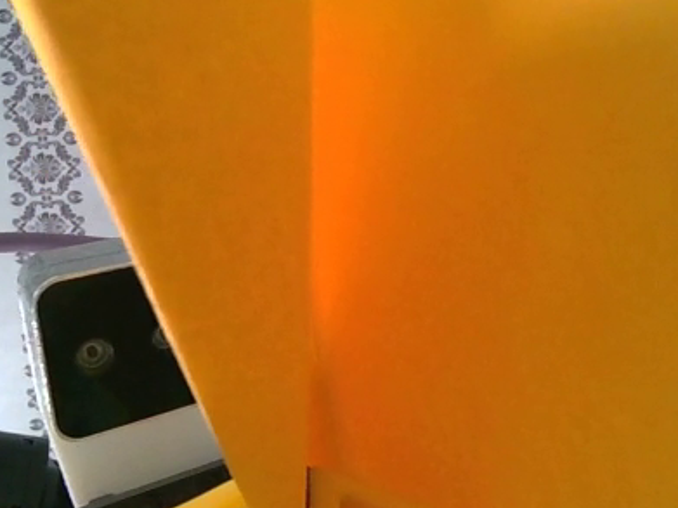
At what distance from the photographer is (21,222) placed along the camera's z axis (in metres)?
0.663

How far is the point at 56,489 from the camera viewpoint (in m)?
0.223

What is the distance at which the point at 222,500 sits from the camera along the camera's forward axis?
79 mm

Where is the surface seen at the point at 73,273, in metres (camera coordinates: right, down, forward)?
(-0.061, 0.004, 0.154)

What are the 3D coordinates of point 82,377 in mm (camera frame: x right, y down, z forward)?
(-62, 30, 160)

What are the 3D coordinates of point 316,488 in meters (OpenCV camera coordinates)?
(-0.003, 0.028, 0.083)

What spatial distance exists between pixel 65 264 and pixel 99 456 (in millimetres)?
49

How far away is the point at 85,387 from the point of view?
0.529 feet

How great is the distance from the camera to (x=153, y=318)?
16.6 cm

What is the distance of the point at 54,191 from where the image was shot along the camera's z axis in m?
0.669

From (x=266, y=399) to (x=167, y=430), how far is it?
11.8cm

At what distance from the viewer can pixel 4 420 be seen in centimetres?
65.9

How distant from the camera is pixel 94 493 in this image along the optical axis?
0.551 ft

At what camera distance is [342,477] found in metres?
0.086
